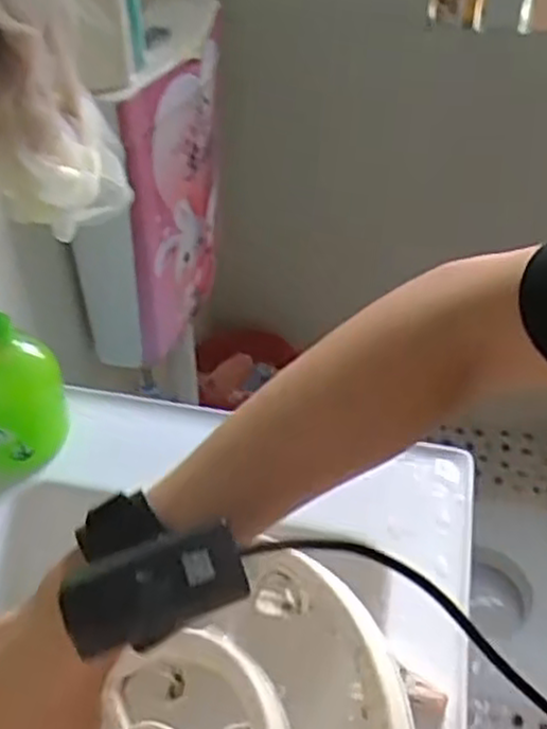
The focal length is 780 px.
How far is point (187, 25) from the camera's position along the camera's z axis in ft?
3.035

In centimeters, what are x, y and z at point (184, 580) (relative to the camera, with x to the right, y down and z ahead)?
(-3.4, 8.2, 29.9)

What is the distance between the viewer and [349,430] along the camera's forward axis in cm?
36.2

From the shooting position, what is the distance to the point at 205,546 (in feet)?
1.005

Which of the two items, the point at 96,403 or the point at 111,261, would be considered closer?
the point at 96,403

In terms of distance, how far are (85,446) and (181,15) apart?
0.554m

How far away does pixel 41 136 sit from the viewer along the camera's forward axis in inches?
20.19

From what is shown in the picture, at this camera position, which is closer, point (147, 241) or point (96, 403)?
point (96, 403)

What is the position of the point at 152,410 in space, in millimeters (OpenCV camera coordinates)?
(-107, 40, 683)

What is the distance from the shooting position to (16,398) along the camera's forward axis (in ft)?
2.024

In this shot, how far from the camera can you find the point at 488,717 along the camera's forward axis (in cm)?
130.1

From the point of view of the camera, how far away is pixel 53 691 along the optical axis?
1.124 ft

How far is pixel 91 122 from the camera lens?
0.572 m

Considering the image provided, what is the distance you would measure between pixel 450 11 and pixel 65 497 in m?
0.935

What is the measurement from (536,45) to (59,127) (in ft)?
2.588

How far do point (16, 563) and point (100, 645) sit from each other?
30.9 cm

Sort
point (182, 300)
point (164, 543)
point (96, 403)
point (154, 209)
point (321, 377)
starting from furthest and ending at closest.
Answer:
1. point (182, 300)
2. point (154, 209)
3. point (96, 403)
4. point (321, 377)
5. point (164, 543)

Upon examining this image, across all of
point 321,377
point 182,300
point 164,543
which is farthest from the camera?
point 182,300

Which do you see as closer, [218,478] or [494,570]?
[218,478]

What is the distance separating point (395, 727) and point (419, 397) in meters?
0.199

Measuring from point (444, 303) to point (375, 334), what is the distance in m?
0.033

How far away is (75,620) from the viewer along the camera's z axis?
293mm

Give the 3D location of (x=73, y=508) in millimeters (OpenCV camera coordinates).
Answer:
(-160, 115, 621)
